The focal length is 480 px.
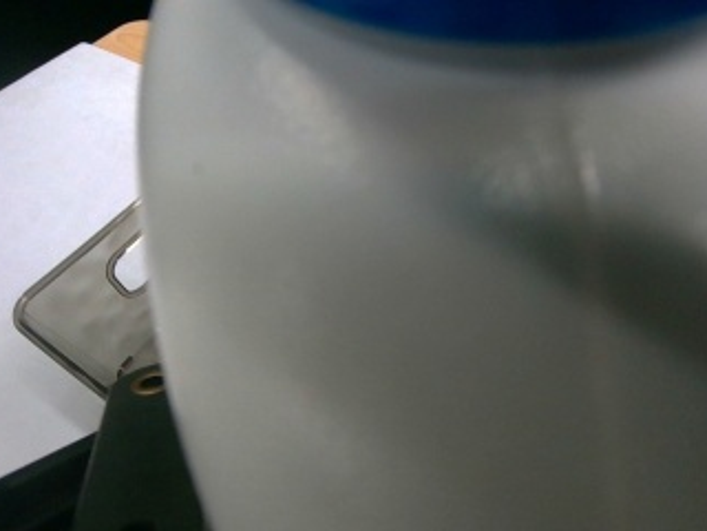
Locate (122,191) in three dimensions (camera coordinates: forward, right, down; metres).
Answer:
(0.316, -0.150, -0.048)

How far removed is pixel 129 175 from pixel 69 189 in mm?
38

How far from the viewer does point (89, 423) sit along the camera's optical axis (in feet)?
0.754

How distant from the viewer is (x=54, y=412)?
0.767 ft

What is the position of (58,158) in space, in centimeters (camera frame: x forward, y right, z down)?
(33.6, -20.3, -7.4)

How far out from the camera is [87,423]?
0.230 metres

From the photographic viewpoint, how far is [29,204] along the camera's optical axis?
0.312 m

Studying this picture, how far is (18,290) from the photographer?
274mm

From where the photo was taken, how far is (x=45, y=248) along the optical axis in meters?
0.291

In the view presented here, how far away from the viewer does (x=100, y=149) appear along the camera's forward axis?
339 millimetres

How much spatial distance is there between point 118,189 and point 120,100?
0.314 ft

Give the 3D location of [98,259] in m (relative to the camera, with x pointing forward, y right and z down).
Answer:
(0.202, -0.106, -0.002)

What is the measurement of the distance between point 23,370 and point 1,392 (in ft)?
0.043

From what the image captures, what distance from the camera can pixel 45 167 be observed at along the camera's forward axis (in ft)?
1.087

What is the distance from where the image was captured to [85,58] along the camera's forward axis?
15.84 inches
